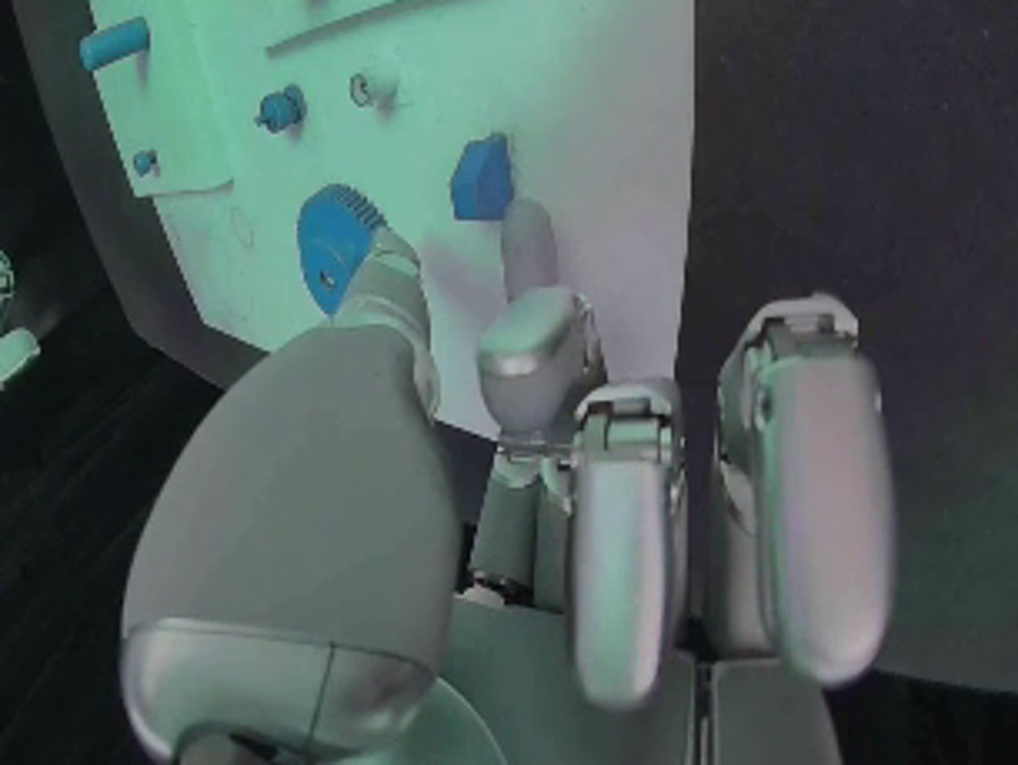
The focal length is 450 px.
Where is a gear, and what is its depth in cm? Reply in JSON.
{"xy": [338, 242], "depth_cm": 18.8}
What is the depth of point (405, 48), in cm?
14.3
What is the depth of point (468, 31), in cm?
12.9
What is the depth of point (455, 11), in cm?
12.8
